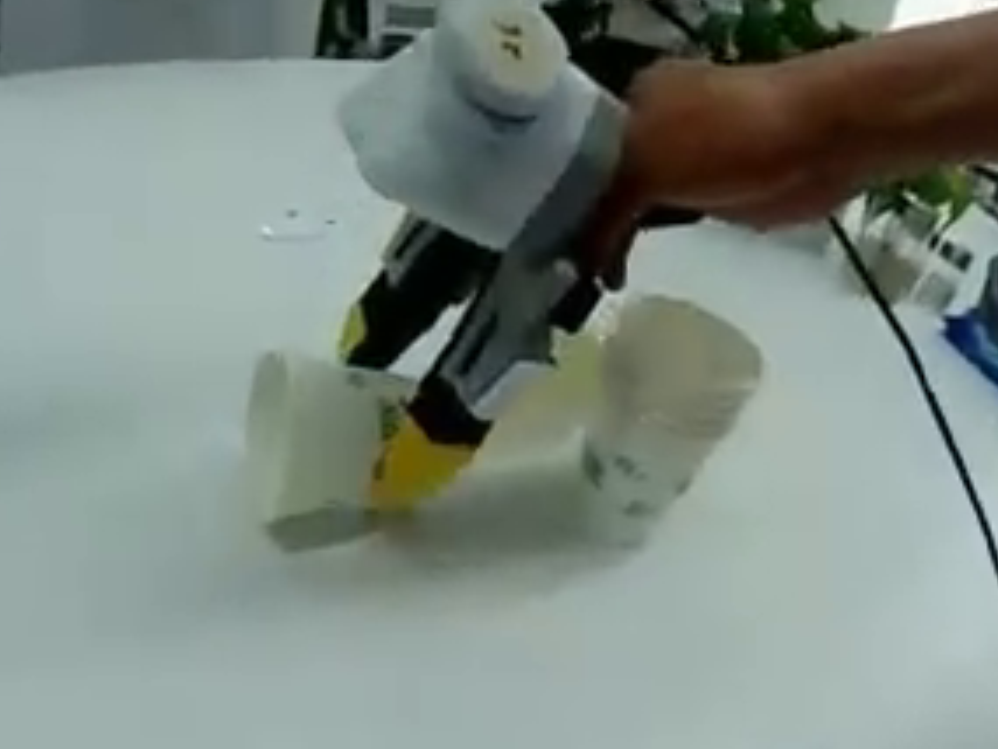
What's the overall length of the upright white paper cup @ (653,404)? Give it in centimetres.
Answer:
10.2 cm.
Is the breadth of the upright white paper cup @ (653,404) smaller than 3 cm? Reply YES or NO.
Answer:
NO.
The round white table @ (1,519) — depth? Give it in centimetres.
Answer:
30.9 cm.
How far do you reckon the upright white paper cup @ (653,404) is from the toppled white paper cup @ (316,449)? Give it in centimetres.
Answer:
14.7 cm.
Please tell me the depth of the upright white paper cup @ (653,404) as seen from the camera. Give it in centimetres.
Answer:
31.6 cm.
